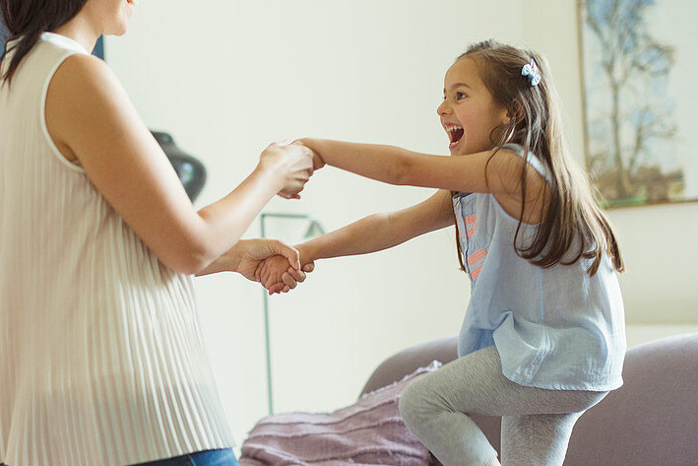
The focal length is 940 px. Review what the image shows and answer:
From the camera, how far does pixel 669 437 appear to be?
1889 mm

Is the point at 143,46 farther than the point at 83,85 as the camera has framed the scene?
Yes

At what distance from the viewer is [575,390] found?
1.41m

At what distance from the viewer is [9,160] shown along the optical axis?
3.40 feet

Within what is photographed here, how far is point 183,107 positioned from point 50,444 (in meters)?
2.81

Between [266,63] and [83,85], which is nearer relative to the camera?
[83,85]

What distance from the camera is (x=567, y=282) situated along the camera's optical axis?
57.4 inches

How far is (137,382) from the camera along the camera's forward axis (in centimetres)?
96

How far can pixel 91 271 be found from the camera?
99cm

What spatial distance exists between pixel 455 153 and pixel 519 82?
0.15m

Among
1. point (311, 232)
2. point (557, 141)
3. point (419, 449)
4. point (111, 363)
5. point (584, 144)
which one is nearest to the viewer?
point (111, 363)

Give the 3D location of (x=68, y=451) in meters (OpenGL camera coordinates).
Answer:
(-0.30, -0.23, -0.97)

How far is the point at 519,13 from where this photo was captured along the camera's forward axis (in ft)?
15.4

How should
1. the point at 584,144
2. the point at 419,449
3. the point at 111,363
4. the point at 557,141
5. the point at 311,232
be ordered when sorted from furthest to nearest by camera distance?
the point at 584,144, the point at 311,232, the point at 419,449, the point at 557,141, the point at 111,363

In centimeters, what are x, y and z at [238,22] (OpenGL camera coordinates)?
(-45, 86, -384)

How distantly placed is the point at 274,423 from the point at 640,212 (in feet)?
7.35

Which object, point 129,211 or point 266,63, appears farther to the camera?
point 266,63

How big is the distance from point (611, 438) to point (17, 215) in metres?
1.42

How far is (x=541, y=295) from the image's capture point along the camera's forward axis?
146 cm

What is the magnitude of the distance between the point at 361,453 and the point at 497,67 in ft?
3.68

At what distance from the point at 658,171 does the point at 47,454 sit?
3.53 meters

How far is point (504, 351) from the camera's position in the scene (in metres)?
1.42

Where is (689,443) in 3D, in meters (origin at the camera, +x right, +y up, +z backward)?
(0.65, -0.41, -1.85)
